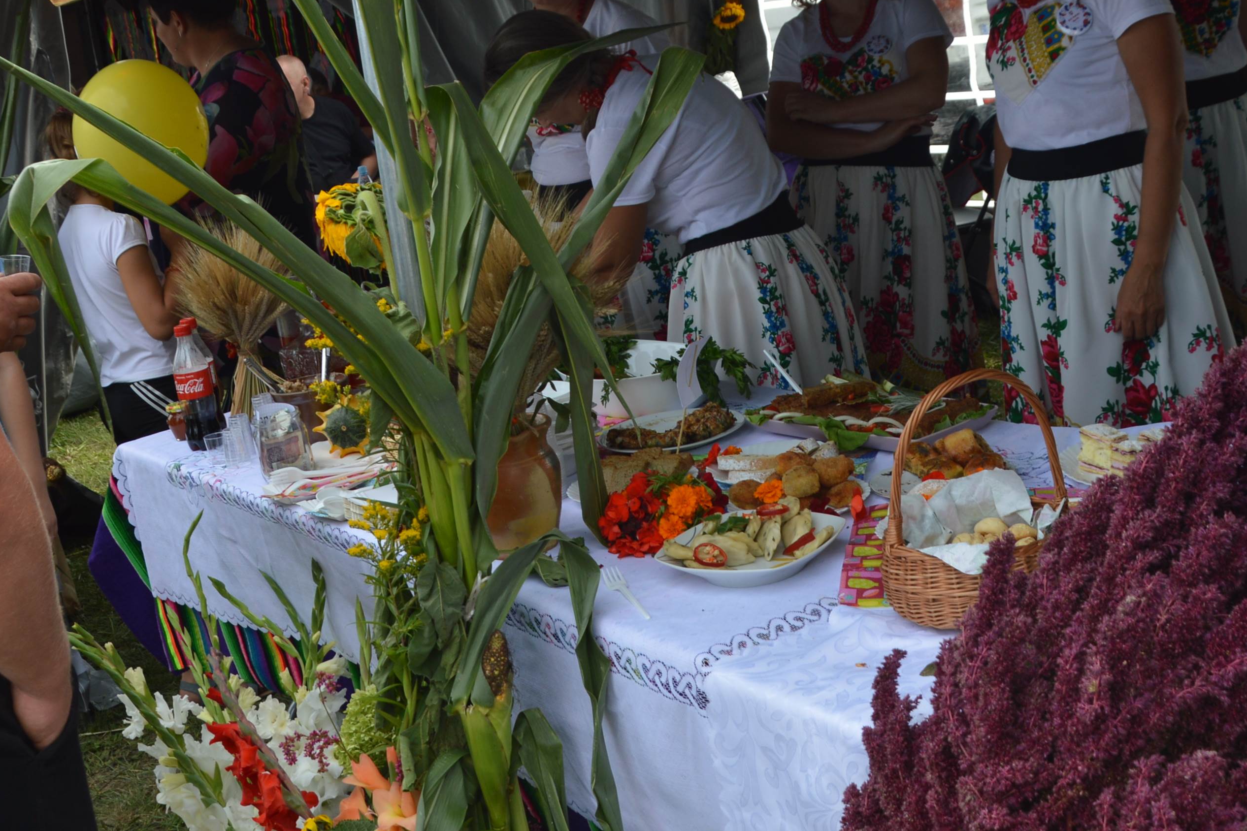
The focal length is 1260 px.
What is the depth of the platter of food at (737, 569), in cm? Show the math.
Opposite edges: (655, 555), (837, 536)
Actual span ~ 24.5 cm
Apparent span = sqrt((837 - 655)**2 + (555 - 536)**2) = 183 px
Depth = focal length * actual span / apparent span = 1260 * 24.5 / 183 = 168.7 cm
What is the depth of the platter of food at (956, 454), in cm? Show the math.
Opposite edges: (906, 470), (998, 453)
Actual span ~ 13.3 cm
Apparent span = sqrt((998 - 906)**2 + (470 - 453)**2) = 94 px
Depth = focal length * actual span / apparent span = 1260 * 13.3 / 94 = 178.3 cm
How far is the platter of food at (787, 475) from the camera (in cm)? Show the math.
Opposite edges: (712, 471), (854, 475)
Actual span ~ 21.1 cm
Apparent span = sqrt((854 - 712)**2 + (475 - 471)**2) = 142 px
Depth = focal length * actual span / apparent span = 1260 * 21.1 / 142 = 187.2 cm
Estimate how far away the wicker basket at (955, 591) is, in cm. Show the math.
Opposite edges: (955, 375), (955, 628)
Actual span ~ 28.1 cm
Apparent span = 628 - 375 = 253 px
Depth = focal length * actual span / apparent span = 1260 * 28.1 / 253 = 139.9 cm
